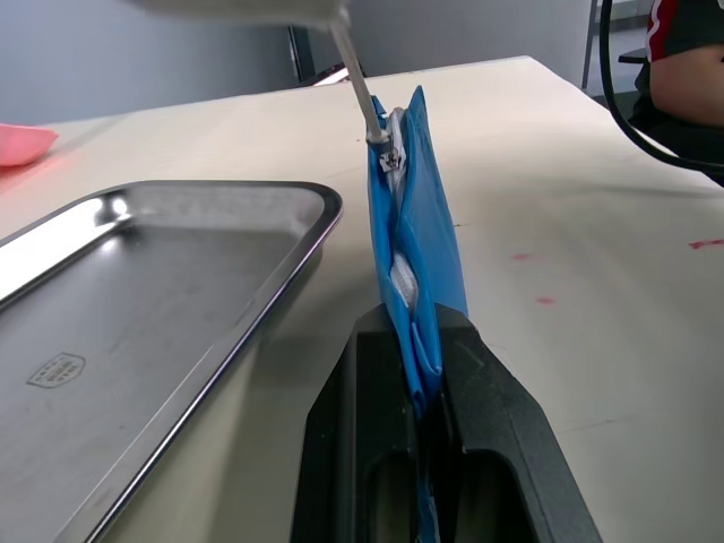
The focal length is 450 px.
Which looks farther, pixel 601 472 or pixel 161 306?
pixel 161 306

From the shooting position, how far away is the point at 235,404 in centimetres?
17.0

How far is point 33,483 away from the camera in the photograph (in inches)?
6.25

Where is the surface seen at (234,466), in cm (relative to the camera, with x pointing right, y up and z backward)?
(-4.3, -6.6, -14.8)

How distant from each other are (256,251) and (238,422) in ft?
0.422

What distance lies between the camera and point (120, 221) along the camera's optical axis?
0.327 metres

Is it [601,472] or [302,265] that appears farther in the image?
[302,265]

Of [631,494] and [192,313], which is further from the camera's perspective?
[192,313]

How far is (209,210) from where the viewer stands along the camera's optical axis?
1.025 feet

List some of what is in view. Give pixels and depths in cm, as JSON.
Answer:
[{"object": "blue fabric", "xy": [420, 259], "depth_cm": 8.1}]

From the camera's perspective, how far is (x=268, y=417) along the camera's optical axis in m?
0.161

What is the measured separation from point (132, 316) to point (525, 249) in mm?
210

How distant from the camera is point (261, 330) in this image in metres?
0.201

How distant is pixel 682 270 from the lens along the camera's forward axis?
19.6 cm

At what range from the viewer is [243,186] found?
0.965 ft

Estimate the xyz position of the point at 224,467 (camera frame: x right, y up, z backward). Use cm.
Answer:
(-4.7, -6.6, -14.9)

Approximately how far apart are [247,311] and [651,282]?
6.88 inches

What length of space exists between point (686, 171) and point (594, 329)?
0.173 meters
